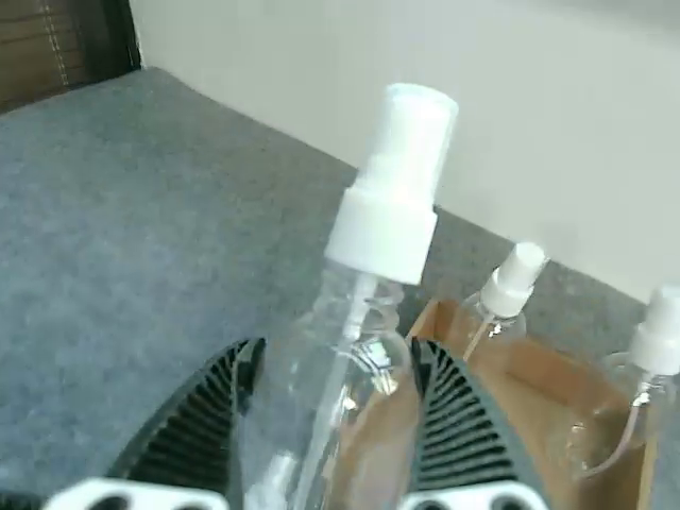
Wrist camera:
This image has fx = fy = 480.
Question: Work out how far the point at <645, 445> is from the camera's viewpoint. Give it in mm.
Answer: About 270 mm.

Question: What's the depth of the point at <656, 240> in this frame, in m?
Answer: About 0.374 m.

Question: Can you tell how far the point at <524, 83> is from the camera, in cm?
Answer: About 36.8 cm.

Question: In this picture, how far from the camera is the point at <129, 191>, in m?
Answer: About 0.456 m.

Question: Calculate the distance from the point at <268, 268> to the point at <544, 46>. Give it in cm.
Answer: About 26.8 cm.

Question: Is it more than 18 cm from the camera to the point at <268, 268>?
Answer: Yes.

